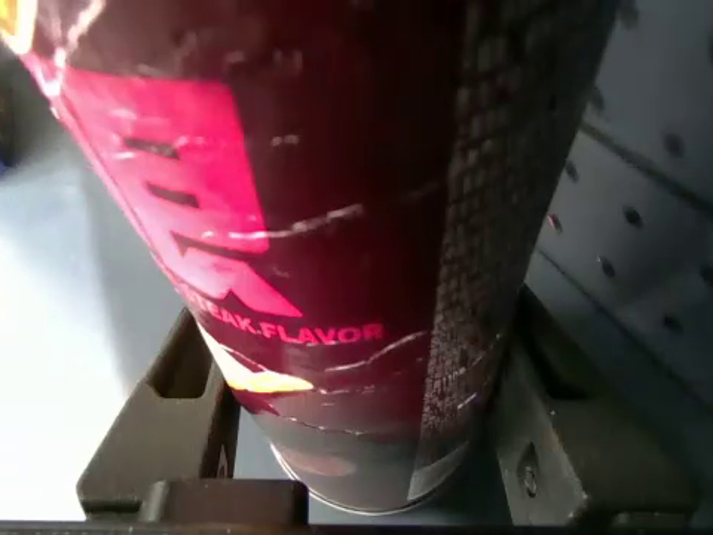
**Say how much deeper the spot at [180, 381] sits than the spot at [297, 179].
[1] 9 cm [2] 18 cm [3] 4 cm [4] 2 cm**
[3] 4 cm

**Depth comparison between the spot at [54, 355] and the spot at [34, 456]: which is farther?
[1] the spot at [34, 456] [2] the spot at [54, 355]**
[2] the spot at [54, 355]

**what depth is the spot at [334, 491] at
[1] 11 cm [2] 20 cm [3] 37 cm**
[1] 11 cm

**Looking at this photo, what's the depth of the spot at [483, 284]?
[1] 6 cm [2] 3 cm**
[1] 6 cm

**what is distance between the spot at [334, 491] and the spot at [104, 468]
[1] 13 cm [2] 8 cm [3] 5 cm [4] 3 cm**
[3] 5 cm

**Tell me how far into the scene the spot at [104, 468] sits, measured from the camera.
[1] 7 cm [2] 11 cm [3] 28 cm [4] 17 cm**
[1] 7 cm

